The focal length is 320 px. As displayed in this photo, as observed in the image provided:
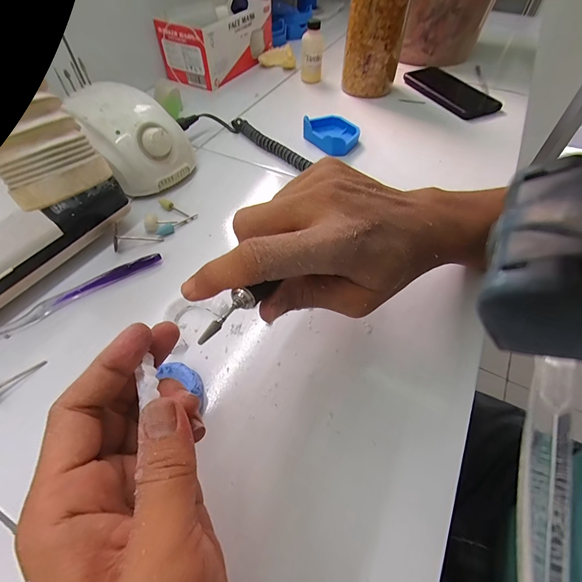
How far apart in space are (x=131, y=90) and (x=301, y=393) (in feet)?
1.29

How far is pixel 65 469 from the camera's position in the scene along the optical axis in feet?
0.43

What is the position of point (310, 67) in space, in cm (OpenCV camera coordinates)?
(3.4, -38.7, 55.9)

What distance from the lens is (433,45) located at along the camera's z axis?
23.73 inches

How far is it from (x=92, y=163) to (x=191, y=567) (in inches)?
9.12

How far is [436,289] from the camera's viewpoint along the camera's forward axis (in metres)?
0.29

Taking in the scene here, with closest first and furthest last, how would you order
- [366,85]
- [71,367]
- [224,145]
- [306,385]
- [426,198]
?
[426,198], [306,385], [71,367], [224,145], [366,85]

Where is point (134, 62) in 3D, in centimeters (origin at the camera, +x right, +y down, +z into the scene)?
(-30.5, -44.5, 62.7)

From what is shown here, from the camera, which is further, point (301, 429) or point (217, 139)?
point (217, 139)

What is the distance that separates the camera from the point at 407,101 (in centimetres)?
53.9

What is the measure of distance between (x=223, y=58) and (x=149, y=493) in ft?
2.08

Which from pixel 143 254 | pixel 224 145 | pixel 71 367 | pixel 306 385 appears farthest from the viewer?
pixel 224 145

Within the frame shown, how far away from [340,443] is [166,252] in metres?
0.25

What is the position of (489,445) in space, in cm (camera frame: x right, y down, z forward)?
(26.8, 20.9, 43.6)

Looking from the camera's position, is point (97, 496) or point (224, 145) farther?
point (224, 145)

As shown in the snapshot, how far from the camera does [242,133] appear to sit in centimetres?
46.5

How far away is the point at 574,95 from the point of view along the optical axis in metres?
1.14

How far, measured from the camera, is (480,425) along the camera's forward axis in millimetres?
458

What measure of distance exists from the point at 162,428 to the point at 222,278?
7.4 cm

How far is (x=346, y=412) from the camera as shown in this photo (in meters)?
0.24

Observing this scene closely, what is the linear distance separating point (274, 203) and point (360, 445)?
0.18 m

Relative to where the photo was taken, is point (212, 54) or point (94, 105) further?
point (212, 54)

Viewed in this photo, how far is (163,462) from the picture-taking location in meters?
0.14
